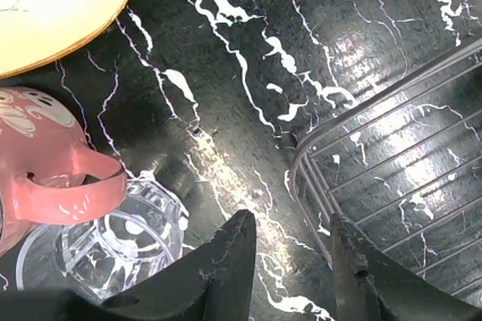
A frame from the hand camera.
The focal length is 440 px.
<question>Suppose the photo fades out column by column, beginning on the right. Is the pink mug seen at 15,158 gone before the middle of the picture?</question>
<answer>no</answer>
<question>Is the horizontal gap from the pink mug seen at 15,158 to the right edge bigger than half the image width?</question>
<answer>yes</answer>
